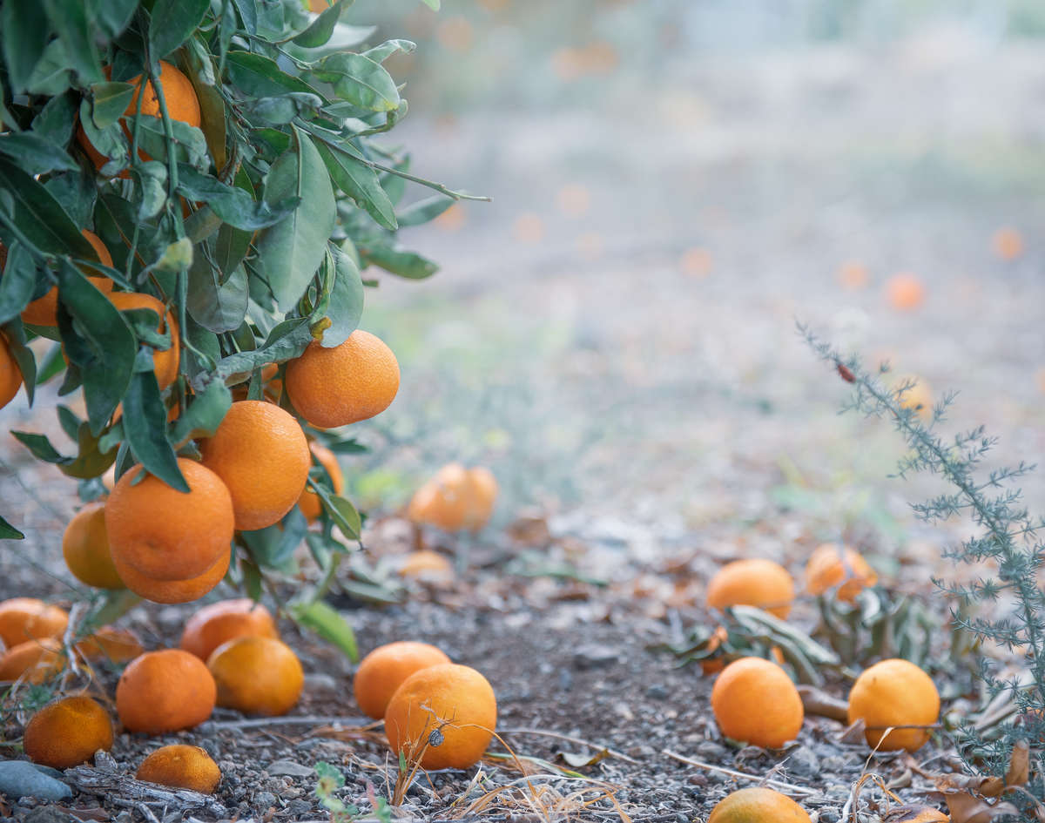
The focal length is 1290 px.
Question: Report the depth value at the ripe orange fruit @ 169,523.
Answer: 66.5 cm

Question: What distance separates the green leaf @ 301,224 from the camera?
Answer: 72.8 cm

Question: Range to the surface at 257,471?
Answer: 69.8 cm

